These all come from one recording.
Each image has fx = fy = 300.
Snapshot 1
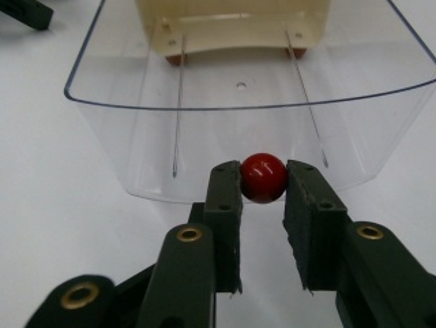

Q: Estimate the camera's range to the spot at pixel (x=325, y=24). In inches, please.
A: 9.0 in.
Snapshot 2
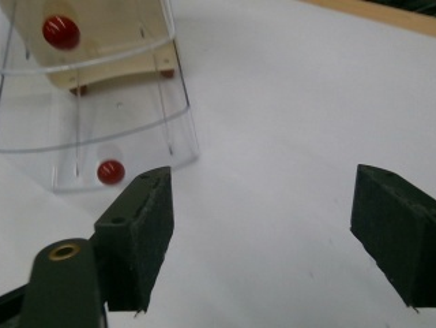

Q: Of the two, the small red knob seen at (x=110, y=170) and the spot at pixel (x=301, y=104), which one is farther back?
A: My answer is the spot at pixel (x=301, y=104).
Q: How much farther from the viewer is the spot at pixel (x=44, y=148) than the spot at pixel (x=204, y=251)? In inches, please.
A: That's about 3.1 in.
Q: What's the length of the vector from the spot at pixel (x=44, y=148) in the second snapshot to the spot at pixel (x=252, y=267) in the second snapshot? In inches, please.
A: It's about 8.2 in.
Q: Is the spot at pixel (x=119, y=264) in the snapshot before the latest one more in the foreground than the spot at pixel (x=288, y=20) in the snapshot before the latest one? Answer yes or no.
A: yes
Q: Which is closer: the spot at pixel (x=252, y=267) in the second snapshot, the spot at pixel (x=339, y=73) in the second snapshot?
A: The spot at pixel (x=252, y=267) in the second snapshot, I think.
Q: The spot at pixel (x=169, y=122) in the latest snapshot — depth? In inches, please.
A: It's roughly 10.8 in from the lens.
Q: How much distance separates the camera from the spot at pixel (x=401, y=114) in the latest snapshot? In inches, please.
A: 9.9 in.
